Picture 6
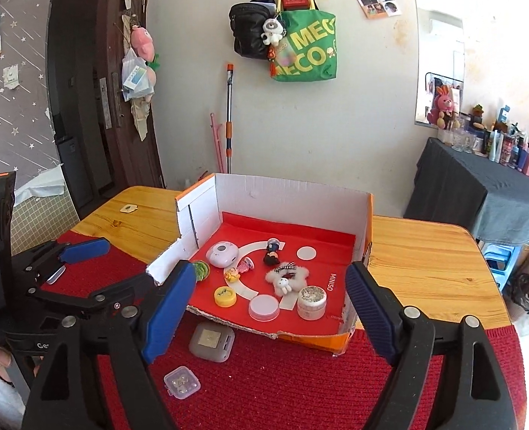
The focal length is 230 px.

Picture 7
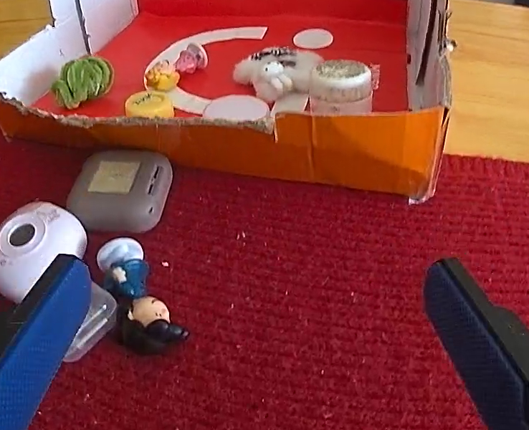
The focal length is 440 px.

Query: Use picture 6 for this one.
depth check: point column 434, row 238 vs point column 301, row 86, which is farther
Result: point column 301, row 86
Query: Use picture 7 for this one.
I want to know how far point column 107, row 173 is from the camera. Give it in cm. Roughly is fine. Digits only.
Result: 21
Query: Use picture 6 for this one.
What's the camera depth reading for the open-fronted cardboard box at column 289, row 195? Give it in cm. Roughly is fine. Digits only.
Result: 39
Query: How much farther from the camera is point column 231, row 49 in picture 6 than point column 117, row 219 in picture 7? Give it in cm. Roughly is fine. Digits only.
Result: 90
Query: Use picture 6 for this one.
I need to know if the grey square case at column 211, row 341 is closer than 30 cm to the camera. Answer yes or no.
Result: yes
